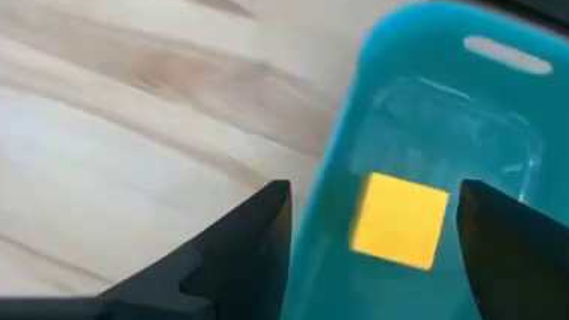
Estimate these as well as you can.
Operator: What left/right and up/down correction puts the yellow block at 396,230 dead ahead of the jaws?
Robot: Right 1.3 centimeters, down 4.4 centimeters.
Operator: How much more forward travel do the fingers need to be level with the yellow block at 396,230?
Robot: 5.7 centimeters.
